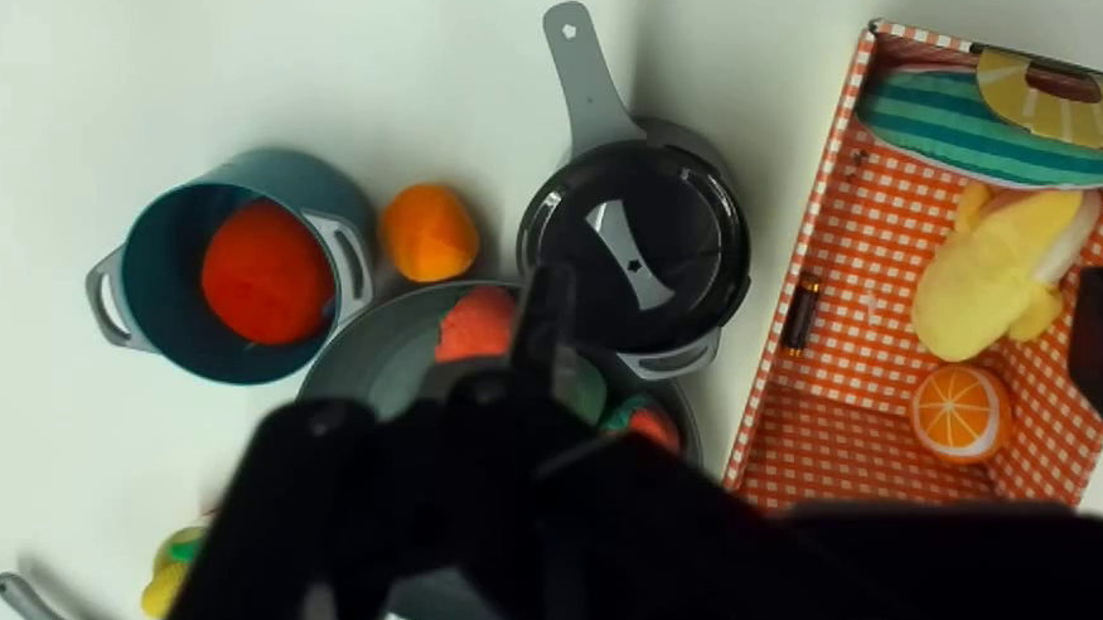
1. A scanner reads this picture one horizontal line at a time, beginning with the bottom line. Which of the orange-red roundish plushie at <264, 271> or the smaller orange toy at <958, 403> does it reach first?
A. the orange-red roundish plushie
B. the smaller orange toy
B.
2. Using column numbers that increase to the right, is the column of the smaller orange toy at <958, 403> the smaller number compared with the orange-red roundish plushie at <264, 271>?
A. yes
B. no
B.
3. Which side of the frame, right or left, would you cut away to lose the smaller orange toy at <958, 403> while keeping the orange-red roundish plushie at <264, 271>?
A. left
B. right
B.
